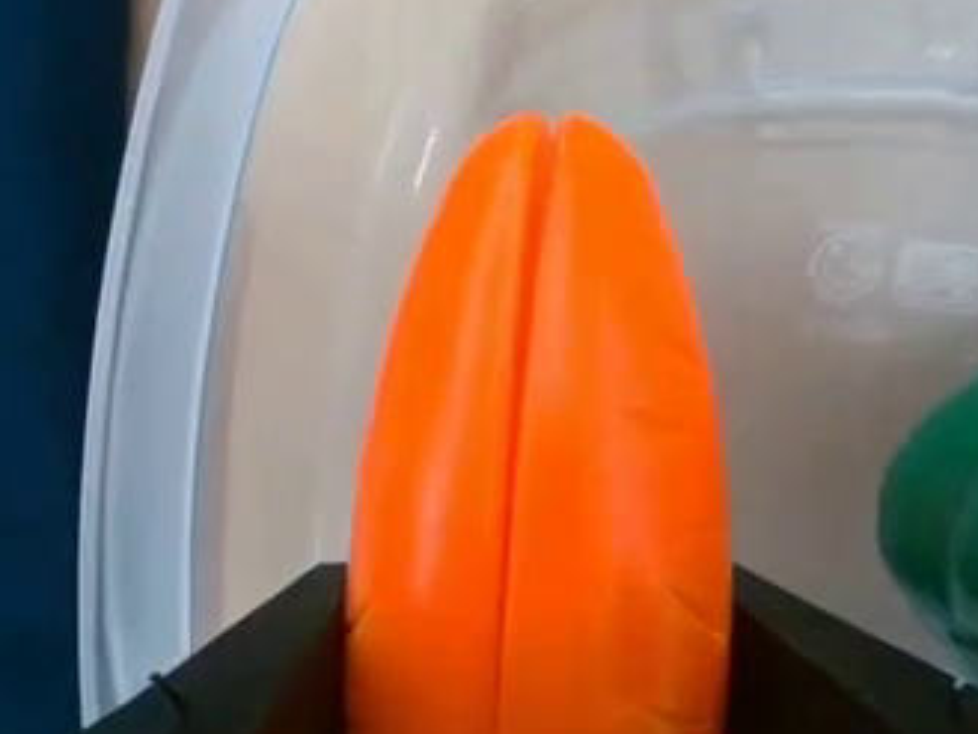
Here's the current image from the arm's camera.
Follow the gripper's pointing line: does it get within 0.04 m of the tupperware? Return JSON. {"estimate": false}
Vertically, in the gripper's view, how far is the carrot from the jaws' center line in m? Return JSON. Positive means up. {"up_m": 0.019}
What's the remaining forward stroke to the tupperware in m? Return JSON. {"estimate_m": 0.025}
